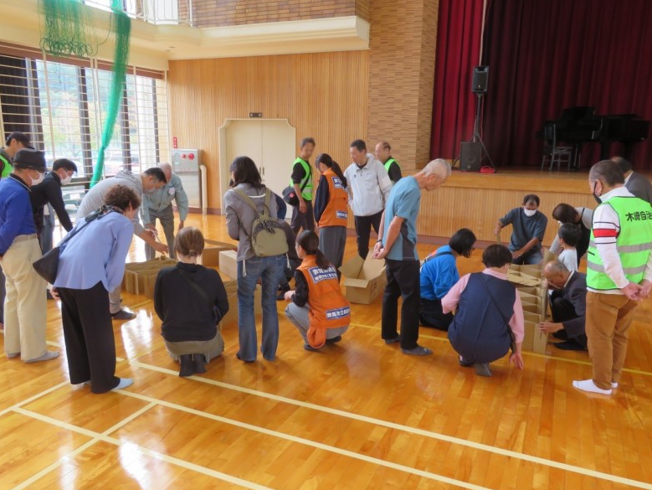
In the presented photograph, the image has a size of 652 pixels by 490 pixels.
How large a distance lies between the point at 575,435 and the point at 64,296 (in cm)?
327

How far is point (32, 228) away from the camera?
3794mm

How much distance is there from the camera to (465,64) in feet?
30.2

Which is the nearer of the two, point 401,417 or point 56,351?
point 401,417

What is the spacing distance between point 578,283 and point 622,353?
0.80 meters

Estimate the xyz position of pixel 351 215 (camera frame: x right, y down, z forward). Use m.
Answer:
(0.47, -0.55, 9.80)

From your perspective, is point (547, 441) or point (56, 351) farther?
point (56, 351)

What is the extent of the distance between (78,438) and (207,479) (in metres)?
0.90

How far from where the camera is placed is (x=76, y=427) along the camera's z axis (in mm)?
3123

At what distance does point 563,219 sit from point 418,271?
2069 mm

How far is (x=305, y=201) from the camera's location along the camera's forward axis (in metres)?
6.26

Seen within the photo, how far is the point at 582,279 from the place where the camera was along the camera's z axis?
168 inches

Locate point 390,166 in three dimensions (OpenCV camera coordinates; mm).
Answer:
(825, -1004, 6665)

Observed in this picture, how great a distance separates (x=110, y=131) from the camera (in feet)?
29.8

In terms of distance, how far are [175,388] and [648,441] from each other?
9.92 feet

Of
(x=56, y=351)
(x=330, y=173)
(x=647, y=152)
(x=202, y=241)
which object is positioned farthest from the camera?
(x=647, y=152)

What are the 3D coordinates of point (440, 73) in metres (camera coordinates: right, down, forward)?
(2.06, -3.08, 9.40)

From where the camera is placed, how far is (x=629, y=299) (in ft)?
10.8

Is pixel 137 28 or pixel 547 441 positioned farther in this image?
pixel 137 28

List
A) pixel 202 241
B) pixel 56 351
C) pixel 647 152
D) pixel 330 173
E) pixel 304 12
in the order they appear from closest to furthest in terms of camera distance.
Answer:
pixel 202 241, pixel 56 351, pixel 330 173, pixel 304 12, pixel 647 152

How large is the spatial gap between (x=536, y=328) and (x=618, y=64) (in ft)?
28.4

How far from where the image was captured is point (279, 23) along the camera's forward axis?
358 inches

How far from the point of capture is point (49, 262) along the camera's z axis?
10.7ft
